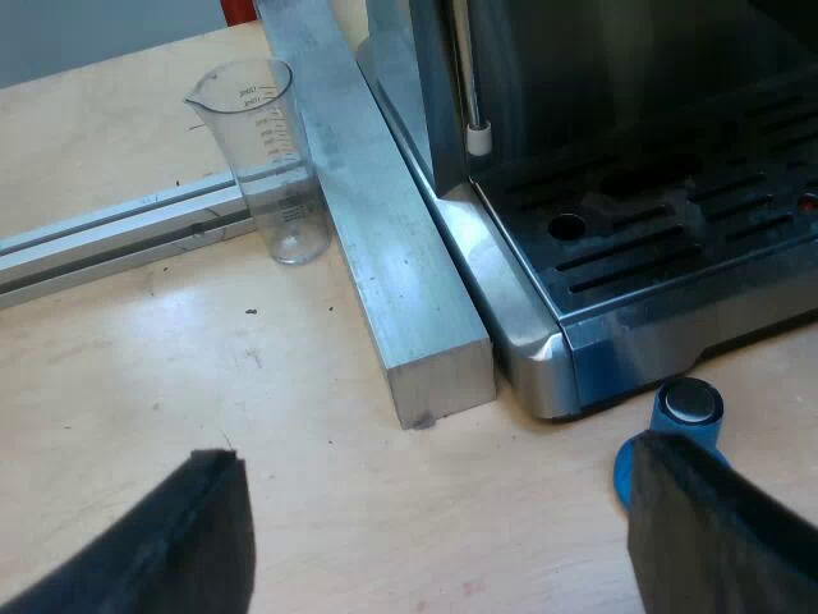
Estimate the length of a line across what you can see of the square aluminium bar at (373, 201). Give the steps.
Actual size ≈ 5.0 cm
Opposite edges: (331, 216), (416, 187)
Apparent size = √((416 − 331)² + (216 − 187)²) = 90 px
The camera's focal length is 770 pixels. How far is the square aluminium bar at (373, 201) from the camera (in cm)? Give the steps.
Depth = focal length × actual size ÷ apparent size = 770 × 5.0 ÷ 90 = 42.8 cm
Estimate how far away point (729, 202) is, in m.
0.386
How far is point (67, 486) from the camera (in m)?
0.398
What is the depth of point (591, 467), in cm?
36.4
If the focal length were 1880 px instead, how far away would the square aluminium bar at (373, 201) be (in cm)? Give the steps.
Depth = focal length × actual size ÷ apparent size = 1880 × 5.0 ÷ 90 = 104.4 cm
